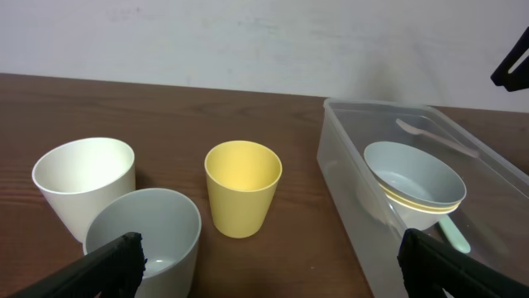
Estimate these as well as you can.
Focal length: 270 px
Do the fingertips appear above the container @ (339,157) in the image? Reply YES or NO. NO
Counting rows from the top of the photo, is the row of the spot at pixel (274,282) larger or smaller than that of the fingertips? larger
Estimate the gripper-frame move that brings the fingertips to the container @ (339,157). right 0.087 m / down 0.078 m / forward 0.214 m
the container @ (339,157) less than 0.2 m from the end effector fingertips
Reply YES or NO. NO
